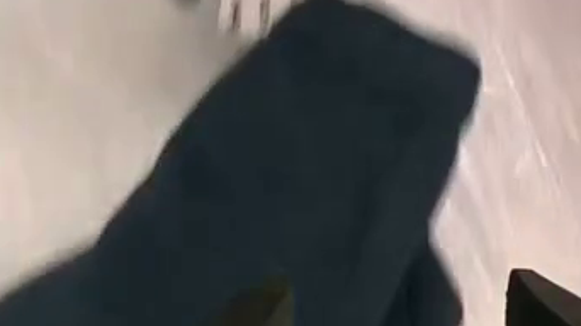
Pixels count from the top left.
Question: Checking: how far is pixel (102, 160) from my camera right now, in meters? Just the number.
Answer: 0.282

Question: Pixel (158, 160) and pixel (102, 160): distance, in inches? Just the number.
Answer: 1.1

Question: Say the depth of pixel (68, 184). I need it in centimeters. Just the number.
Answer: 27.9

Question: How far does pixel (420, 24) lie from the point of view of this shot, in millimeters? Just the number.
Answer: 299

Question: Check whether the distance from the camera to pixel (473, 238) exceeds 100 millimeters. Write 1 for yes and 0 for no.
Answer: 1

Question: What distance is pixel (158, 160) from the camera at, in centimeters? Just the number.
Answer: 28.0

